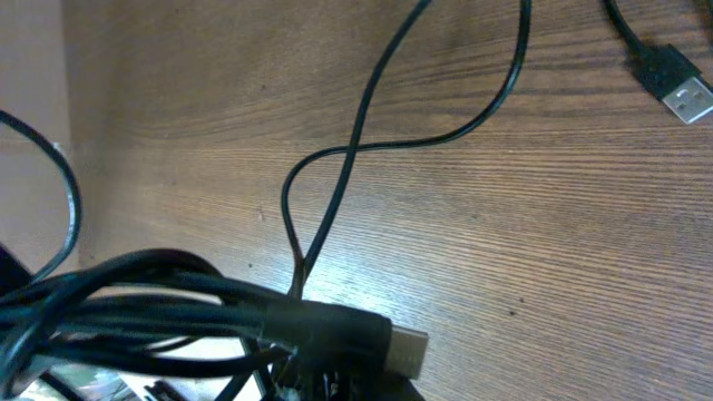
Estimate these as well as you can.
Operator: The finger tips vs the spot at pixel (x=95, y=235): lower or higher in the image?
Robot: Lower
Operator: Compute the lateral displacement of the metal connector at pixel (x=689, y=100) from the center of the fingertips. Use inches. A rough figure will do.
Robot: Right: 5 inches
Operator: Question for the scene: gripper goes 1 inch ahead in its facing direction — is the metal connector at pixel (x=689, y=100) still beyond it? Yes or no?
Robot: Yes
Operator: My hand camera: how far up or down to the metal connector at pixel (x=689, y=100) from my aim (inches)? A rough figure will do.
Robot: Up: 2 inches
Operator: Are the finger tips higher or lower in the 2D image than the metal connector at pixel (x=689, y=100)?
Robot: Lower
